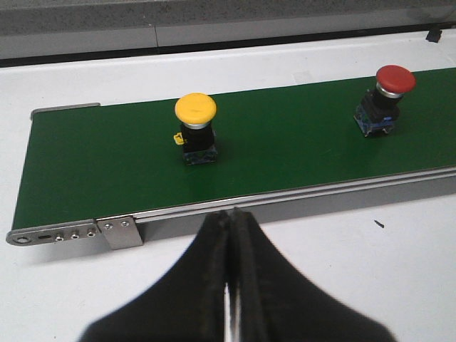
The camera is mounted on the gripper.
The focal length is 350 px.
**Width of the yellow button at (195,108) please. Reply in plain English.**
The span of the yellow button at (195,108) from edge to edge is 3.8 centimeters.

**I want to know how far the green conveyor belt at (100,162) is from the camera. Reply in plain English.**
Relative to the camera, the green conveyor belt at (100,162) sits at a depth of 37.3 centimeters.

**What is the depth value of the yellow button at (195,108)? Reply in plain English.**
The yellow button at (195,108) has a depth from the camera of 32.4 centimeters.

